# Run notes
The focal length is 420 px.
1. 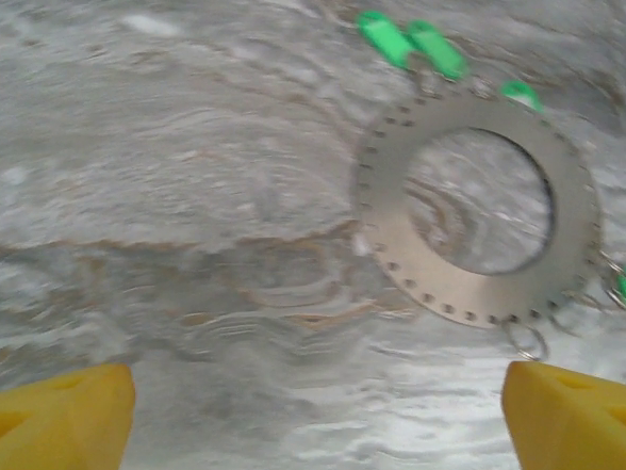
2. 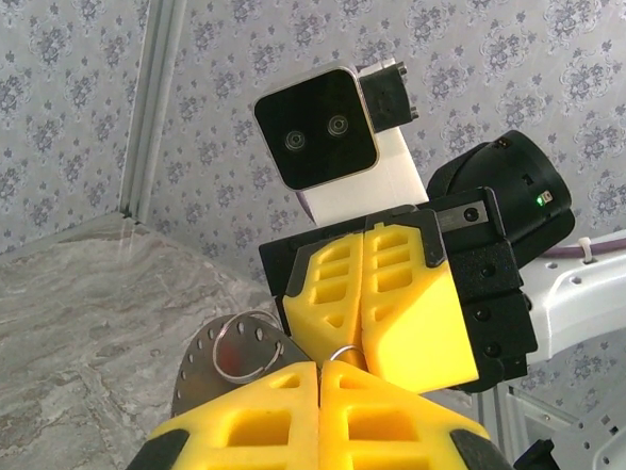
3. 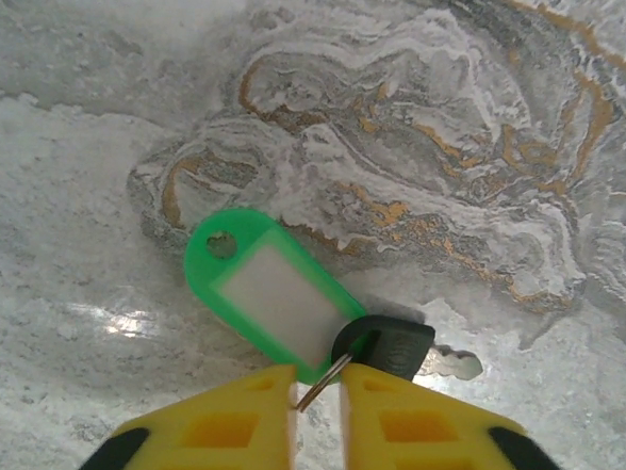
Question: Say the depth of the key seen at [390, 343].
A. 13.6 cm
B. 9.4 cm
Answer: B

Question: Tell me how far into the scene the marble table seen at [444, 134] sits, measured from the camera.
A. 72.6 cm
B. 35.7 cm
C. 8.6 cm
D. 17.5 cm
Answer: C

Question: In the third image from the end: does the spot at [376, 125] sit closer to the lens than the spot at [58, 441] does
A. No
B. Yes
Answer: A

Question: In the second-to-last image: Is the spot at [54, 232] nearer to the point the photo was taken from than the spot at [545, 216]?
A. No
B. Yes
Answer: A

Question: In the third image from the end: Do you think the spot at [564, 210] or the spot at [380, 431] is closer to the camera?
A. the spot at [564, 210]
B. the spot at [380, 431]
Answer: B

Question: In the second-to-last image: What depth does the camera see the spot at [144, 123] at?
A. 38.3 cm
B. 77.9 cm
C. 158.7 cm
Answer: B

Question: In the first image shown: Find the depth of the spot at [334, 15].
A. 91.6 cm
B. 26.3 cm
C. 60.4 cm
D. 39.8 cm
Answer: B

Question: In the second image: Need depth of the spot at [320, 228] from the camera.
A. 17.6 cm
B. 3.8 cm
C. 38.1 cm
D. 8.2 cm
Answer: A

